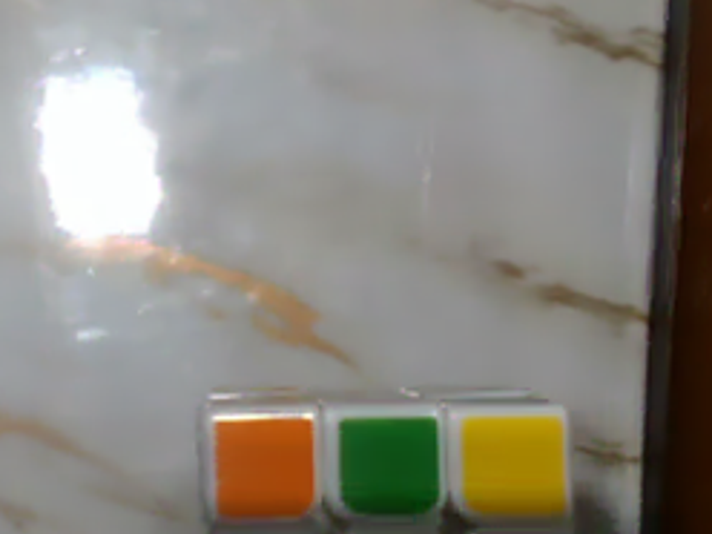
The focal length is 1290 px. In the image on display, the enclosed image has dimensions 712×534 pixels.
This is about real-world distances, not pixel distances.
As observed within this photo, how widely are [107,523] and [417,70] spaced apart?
0.19 m

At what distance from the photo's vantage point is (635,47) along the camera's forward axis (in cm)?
47.7

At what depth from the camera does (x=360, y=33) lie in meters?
0.46

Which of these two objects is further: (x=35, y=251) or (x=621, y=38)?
(x=621, y=38)

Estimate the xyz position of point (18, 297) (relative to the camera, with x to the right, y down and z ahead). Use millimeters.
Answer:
(-116, 10, 438)

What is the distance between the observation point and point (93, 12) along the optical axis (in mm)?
446

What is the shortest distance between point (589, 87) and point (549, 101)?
1.5 centimetres

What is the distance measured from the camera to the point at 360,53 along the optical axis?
46.0 cm

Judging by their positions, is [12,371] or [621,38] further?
[621,38]

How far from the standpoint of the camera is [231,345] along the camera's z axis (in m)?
0.45

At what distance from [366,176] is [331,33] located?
2.04 inches

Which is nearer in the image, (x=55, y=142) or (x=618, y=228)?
(x=55, y=142)

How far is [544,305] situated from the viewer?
0.47 meters

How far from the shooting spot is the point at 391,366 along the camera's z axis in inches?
18.06

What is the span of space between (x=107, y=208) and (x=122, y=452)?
3.34 inches

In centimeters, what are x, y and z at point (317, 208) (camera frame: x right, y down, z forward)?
(-1.3, -2.1, 45.6)

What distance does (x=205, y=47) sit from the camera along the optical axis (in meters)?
0.45

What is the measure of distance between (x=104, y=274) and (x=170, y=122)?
2.29 inches

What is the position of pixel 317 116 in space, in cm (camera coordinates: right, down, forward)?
(-1.4, -5.3, 45.7)

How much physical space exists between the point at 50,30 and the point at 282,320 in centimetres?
13.0

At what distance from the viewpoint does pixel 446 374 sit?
1.515ft
